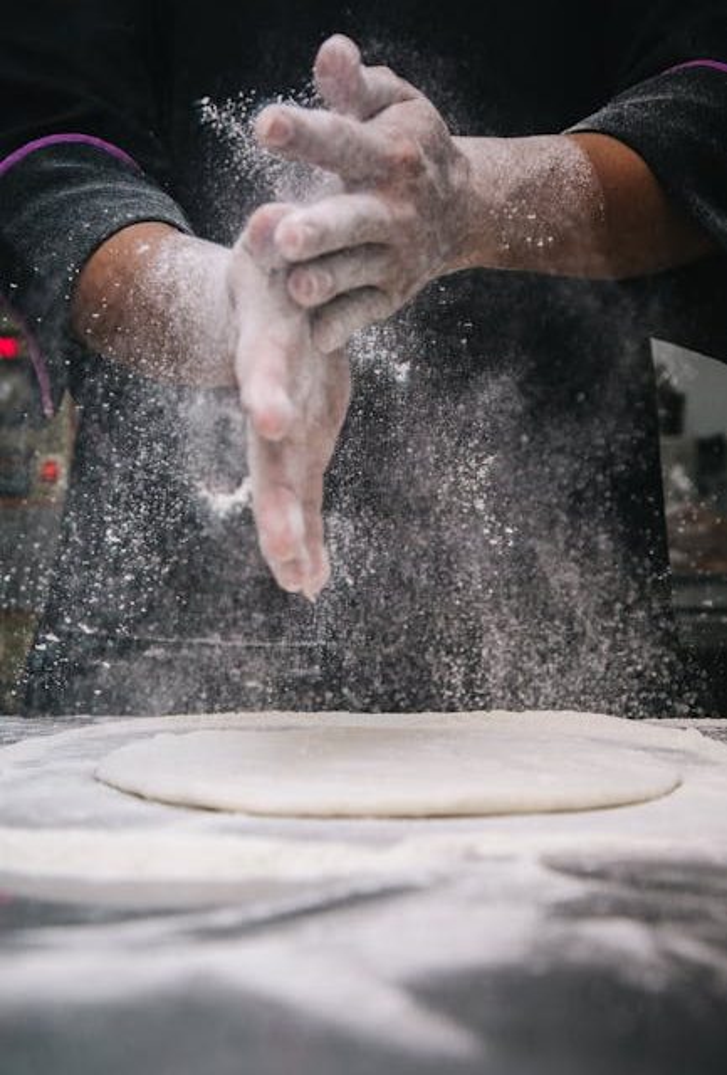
Prompt: Whats the length of the raw pizza dough at <398, 768>
In centimetres, please.
Response: Around 27.0 cm.

